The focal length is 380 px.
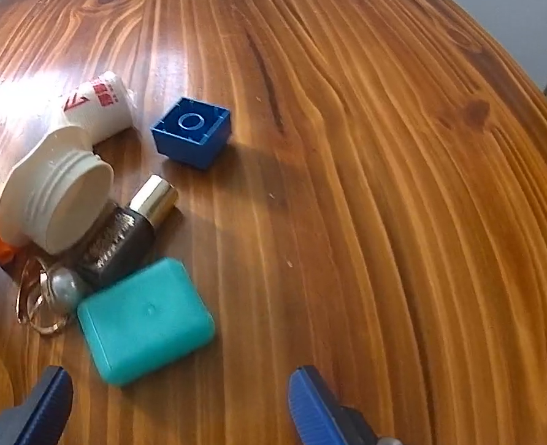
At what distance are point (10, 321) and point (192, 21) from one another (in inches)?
11.51

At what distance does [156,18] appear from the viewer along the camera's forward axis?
31.8 centimetres

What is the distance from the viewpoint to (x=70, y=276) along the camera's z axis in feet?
0.466

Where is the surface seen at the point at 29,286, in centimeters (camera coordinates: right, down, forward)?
(-11.3, 2.8, 14.8)

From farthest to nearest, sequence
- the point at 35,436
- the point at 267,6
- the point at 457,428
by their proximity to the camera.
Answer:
the point at 267,6, the point at 457,428, the point at 35,436

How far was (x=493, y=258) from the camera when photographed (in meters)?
0.186

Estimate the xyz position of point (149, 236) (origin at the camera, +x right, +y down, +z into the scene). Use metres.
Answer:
(-0.056, 0.006, 0.166)

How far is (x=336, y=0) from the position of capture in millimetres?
355

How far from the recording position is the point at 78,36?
0.305 metres

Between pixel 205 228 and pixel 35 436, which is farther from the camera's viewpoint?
pixel 205 228

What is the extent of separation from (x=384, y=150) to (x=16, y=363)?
0.232 meters

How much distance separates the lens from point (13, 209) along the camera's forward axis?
0.129m

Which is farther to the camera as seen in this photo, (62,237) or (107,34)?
(107,34)

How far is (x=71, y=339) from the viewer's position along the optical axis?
0.478 feet

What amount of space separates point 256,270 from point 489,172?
0.567 ft

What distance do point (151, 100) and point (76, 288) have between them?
14.9cm

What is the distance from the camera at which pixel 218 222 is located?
0.185 meters

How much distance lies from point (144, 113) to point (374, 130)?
0.148m

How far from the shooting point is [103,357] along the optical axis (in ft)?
0.421

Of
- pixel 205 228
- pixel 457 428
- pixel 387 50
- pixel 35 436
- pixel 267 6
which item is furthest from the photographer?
pixel 267 6

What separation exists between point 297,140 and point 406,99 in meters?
0.101

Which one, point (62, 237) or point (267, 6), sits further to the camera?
point (267, 6)

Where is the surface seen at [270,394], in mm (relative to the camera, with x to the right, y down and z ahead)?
(1, 68, 141)
